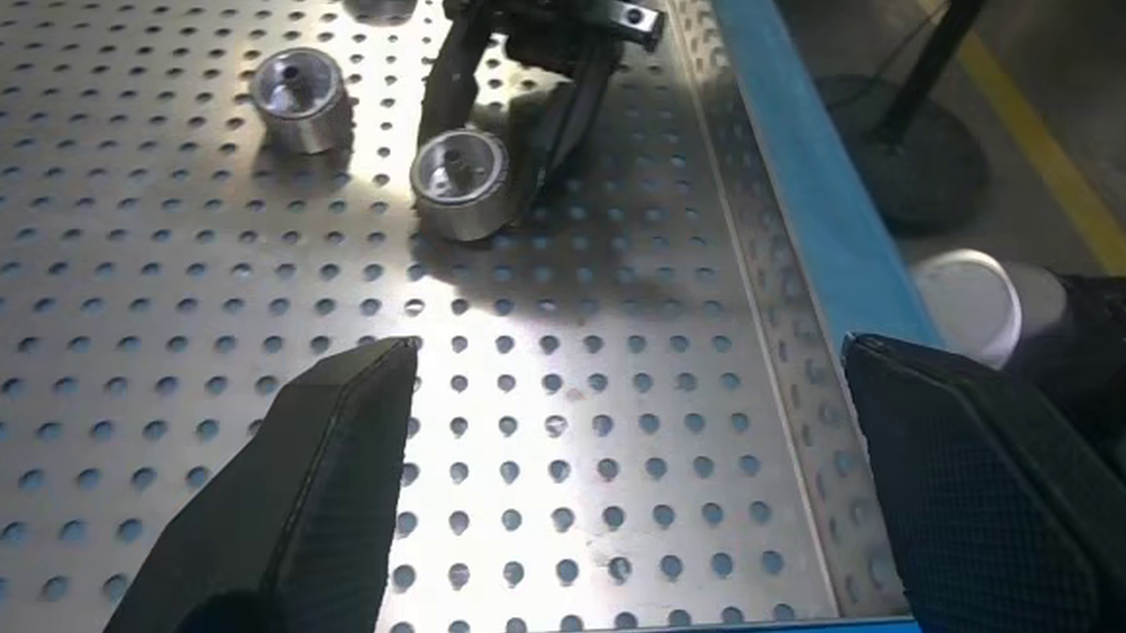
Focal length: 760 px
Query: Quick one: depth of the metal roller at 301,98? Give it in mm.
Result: Approximately 286 millimeters
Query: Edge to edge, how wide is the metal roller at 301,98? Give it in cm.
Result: Approximately 3.4 centimeters
